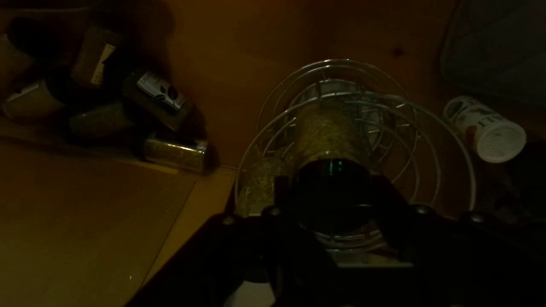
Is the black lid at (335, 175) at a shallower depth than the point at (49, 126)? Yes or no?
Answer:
yes
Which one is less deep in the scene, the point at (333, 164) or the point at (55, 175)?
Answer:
the point at (333, 164)
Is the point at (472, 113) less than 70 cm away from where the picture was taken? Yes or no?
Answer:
yes
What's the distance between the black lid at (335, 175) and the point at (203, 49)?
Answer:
26.5 cm
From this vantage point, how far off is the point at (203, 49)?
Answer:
36.1 cm
